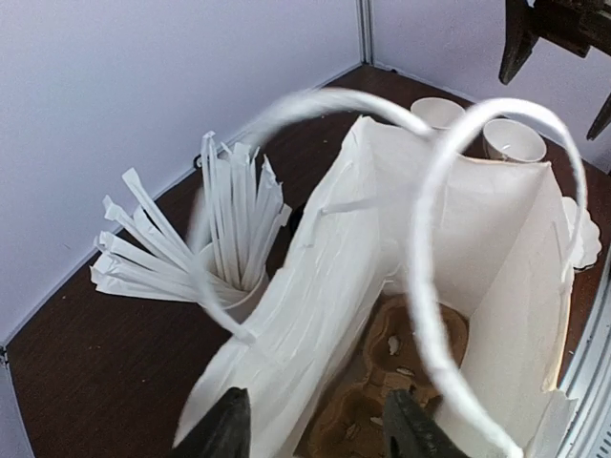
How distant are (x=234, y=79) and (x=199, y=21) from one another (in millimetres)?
150

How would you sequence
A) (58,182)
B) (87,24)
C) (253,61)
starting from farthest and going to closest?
(253,61) → (58,182) → (87,24)

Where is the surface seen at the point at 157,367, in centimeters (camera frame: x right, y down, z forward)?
(-21.5, 17.7, 38.1)

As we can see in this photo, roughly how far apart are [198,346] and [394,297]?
0.262 metres

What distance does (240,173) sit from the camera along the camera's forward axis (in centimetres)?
25.7

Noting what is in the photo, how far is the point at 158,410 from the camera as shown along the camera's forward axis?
1.133 ft

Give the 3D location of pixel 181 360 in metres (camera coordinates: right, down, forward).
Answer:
(-0.177, 0.163, 0.385)

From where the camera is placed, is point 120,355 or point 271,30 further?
point 271,30

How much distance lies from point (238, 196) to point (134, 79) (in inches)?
14.76

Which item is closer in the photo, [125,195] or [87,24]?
[87,24]

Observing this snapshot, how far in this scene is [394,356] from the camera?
350 mm

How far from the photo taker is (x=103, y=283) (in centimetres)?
21.2

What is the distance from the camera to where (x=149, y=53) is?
0.440 meters

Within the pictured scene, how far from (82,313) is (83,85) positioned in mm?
383

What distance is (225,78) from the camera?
1.892 feet

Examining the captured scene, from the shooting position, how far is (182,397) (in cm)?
35.5

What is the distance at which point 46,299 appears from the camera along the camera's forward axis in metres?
0.479
